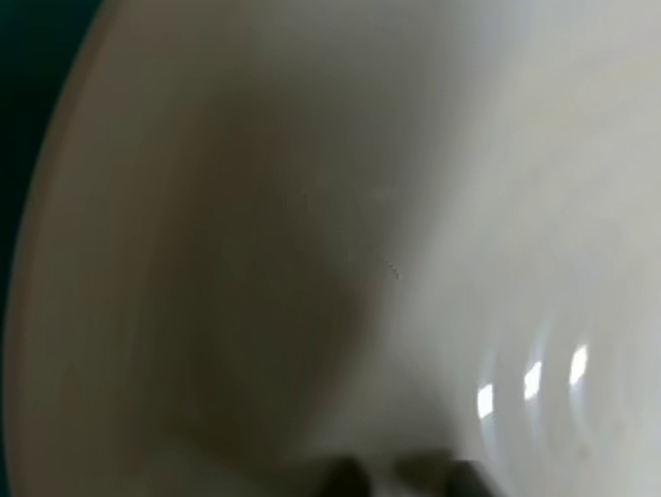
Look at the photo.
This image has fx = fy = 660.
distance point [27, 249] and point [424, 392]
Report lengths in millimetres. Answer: Around 55 millimetres
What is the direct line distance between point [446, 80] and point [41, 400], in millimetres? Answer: Around 66 millimetres
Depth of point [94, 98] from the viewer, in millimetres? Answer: Around 79 millimetres
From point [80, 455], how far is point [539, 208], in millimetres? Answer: Around 71 millimetres
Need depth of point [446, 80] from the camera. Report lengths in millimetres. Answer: Around 84 millimetres
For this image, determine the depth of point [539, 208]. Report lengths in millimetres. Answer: Around 90 millimetres
